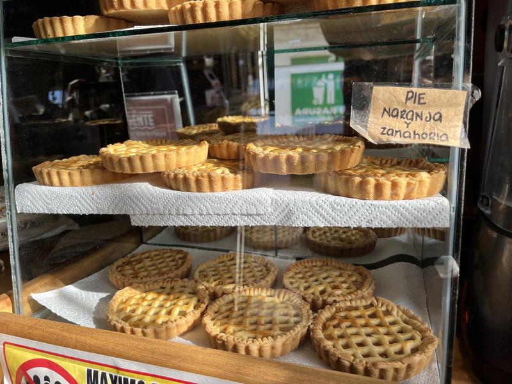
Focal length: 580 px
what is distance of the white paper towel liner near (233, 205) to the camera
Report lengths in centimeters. around 56.0 centimeters
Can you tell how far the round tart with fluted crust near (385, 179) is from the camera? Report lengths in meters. around 0.521 meters
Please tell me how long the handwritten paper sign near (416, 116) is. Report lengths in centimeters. around 7.8 centimeters
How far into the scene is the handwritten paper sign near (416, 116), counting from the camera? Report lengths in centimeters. around 49.1 centimeters
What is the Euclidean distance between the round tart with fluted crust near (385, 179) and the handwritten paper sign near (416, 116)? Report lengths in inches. around 2.5 inches
